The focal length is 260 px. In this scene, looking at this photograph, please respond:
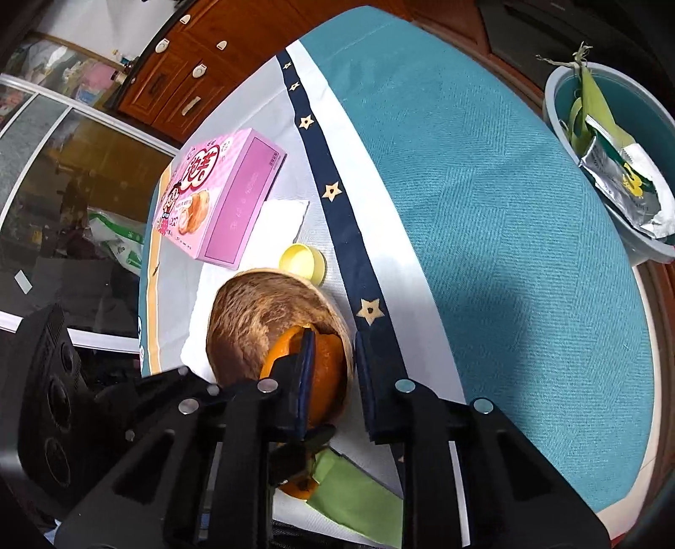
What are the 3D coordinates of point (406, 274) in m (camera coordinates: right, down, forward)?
(0.040, 0.001, 0.140)

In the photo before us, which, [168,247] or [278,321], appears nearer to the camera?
[278,321]

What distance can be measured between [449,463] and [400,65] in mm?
267

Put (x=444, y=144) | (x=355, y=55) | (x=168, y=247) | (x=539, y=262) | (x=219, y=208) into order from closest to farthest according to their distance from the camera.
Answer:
(x=539, y=262) < (x=444, y=144) < (x=219, y=208) < (x=355, y=55) < (x=168, y=247)

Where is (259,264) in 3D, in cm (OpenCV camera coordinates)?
(-6.0, -0.8, 20.4)

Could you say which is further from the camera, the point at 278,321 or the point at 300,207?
the point at 300,207

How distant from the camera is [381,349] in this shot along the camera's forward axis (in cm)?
13.8

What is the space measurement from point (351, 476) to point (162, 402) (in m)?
0.117

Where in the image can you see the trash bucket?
(565, 85)

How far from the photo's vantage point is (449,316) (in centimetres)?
12.3

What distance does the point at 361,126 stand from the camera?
7.05 inches

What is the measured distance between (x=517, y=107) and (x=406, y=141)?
0.087m

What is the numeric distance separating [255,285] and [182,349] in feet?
0.608

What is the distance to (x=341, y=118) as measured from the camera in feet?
0.634

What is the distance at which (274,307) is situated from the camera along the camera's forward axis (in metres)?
0.164

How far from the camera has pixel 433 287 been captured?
0.131 meters

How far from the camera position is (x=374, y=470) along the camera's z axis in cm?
12.1

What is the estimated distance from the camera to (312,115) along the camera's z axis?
0.705 feet
